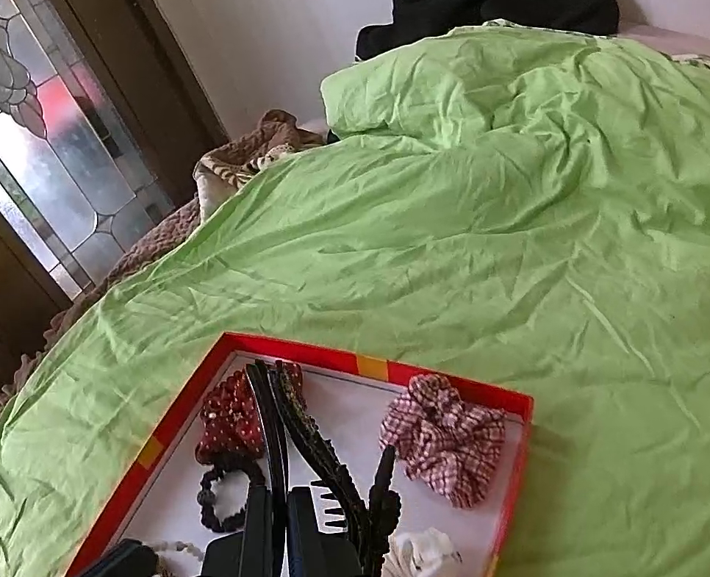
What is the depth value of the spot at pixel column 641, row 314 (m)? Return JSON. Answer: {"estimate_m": 0.344}
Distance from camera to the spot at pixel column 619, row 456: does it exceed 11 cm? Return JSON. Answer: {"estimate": true}
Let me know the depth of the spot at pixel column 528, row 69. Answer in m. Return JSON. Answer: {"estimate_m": 0.496}
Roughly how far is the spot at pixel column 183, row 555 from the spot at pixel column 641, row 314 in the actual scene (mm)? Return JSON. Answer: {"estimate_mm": 421}
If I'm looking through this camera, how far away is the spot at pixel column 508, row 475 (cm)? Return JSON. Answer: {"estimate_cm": 27.1}
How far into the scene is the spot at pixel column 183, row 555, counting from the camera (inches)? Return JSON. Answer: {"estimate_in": 10.2}
